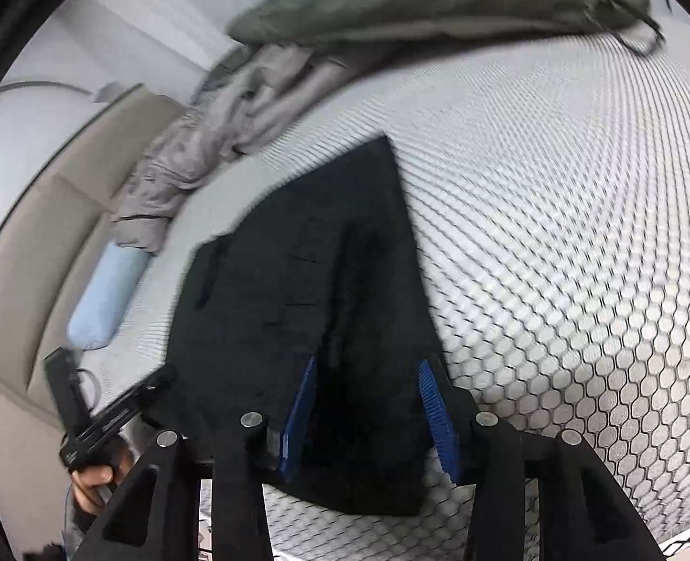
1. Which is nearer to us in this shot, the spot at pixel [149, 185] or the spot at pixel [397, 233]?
The spot at pixel [397, 233] is closer.
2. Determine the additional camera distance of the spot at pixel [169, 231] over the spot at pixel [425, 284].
Estimated 61.6 cm.
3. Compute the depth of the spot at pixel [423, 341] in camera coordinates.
Around 15.6 cm.
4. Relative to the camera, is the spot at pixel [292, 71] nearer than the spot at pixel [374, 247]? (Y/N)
N.
